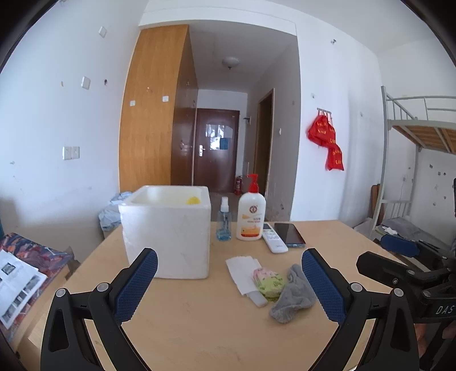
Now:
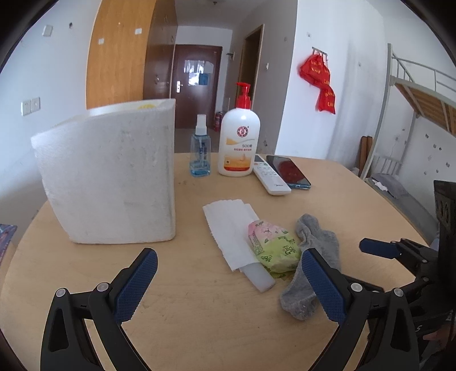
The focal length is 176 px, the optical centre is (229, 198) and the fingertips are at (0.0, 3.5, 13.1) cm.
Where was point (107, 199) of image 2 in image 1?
[169, 251]
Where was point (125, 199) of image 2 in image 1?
[179, 251]
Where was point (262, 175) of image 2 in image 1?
[268, 239]
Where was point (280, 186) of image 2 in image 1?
[279, 246]
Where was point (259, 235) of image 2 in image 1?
[259, 276]
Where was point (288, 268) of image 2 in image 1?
[276, 294]
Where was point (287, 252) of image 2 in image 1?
[275, 285]
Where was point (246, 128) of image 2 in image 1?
[255, 207]
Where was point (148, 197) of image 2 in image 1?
[195, 252]
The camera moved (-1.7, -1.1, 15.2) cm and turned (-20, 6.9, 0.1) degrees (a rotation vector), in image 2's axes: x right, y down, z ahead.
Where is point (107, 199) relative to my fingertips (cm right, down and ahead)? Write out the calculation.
Same point in image 1: (169, 251)
Lens distortion: too large to triangulate
Depth by eye ≈ 15.5 cm
Right of the camera ≈ -13.1 cm
Down from the camera ≈ 0.1 cm
From the fingertips = (right, down, depth) − fingertips = (-13.1, 0.1, 15.5) − (0.0, 3.5, 13.1) = (-13.1, -3.4, 2.4) cm
Between the fingers? no
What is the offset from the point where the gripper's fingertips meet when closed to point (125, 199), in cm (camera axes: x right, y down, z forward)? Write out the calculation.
Same point in image 1: (179, 251)
Lens distortion: too large to triangulate
Depth by eye ≈ 16.2 cm
Right of the camera ≈ -10.9 cm
Down from the camera ≈ 0.0 cm
From the fingertips = (right, down, depth) − fingertips = (-10.9, 0.0, 16.2) − (0.0, 3.5, 13.1) = (-10.9, -3.5, 3.1) cm
Between the fingers? no
